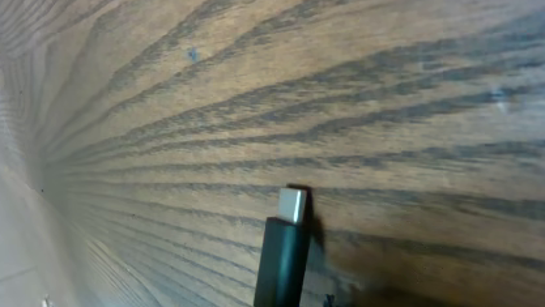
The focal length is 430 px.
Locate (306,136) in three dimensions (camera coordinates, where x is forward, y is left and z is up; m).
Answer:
(0.086, -0.007, 0.003)

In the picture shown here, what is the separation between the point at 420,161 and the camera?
0.07 m

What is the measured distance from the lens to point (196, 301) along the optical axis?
0.16 m

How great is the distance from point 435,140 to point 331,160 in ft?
0.08

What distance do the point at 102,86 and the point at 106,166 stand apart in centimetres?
4.6

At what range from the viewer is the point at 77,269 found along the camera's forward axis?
0.38 meters

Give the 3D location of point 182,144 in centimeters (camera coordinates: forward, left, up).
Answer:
(13.1, 2.8, 0.3)

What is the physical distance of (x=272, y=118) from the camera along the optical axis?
0.305 feet

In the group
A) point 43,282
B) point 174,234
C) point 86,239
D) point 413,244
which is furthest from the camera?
point 43,282

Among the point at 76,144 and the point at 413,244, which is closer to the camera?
the point at 413,244

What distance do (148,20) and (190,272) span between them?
90 mm

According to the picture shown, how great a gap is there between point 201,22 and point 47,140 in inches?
9.37

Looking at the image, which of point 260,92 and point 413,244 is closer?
point 413,244

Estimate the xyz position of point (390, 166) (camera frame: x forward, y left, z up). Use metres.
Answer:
(0.072, -0.020, -0.002)

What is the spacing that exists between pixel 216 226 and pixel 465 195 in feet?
0.27

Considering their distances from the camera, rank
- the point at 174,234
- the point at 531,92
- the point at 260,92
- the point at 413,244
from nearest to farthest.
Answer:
the point at 531,92 → the point at 413,244 → the point at 260,92 → the point at 174,234

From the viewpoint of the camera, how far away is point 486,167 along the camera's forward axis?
5.9 cm

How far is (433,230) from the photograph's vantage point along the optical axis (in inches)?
2.70

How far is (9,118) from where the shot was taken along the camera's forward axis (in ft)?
1.36

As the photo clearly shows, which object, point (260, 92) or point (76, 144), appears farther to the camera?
point (76, 144)

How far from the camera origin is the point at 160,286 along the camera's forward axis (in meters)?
0.19

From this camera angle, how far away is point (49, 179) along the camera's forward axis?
13.45 inches
